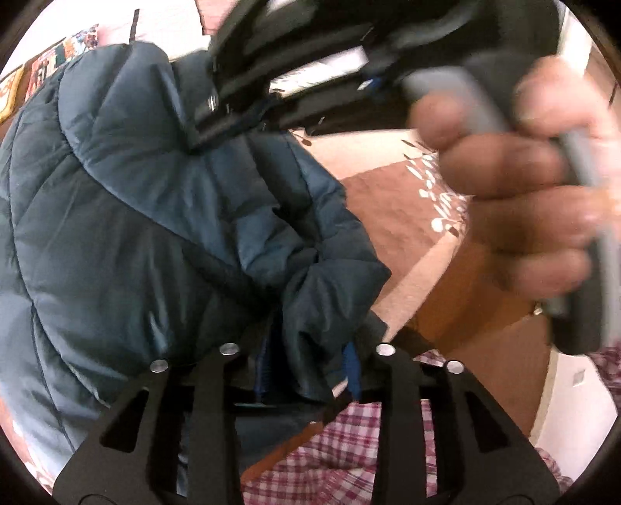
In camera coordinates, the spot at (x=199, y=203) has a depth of 114 mm.
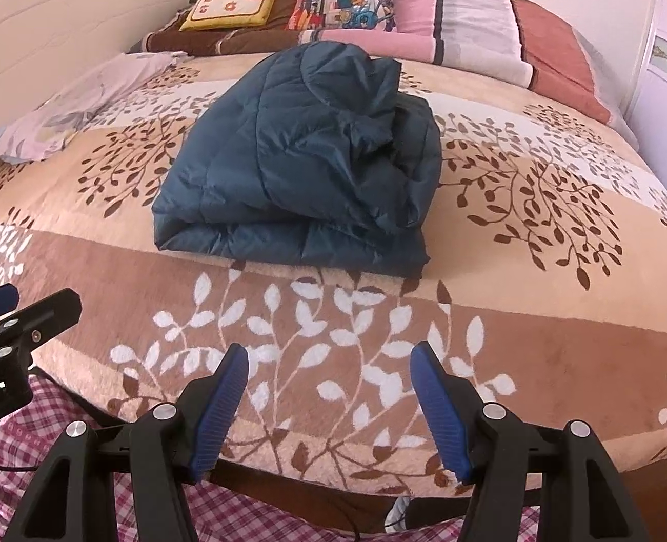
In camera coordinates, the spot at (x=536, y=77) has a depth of 746 mm.
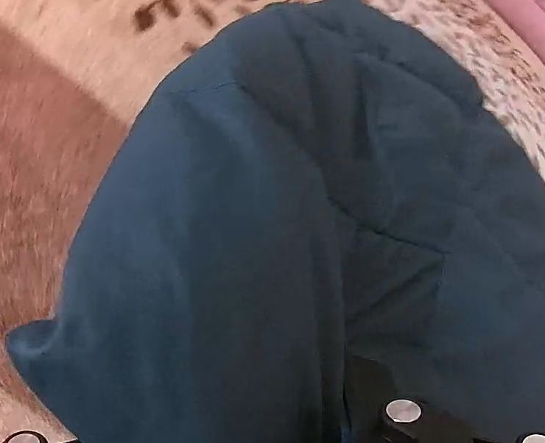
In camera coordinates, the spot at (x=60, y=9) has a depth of 219 mm.
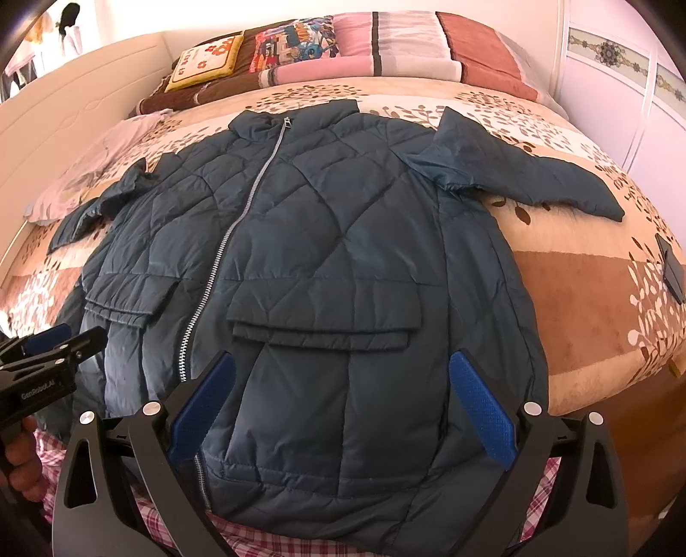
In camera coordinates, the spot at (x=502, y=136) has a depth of 403 mm.
